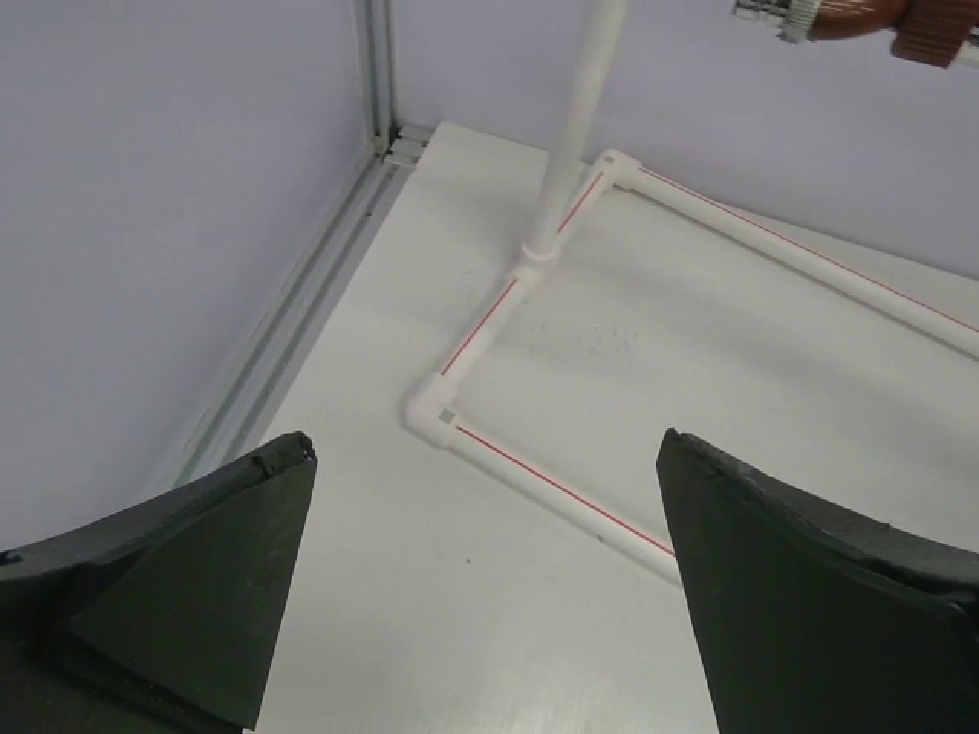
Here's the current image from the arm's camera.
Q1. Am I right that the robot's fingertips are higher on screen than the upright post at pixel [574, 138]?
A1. No.

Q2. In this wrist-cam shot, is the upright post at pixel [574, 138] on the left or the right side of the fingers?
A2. Right.

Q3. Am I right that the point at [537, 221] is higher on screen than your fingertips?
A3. Yes.

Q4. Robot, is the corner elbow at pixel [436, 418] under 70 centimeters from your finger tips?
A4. Yes.

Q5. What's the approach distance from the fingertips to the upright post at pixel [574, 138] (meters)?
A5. 0.340 meters.

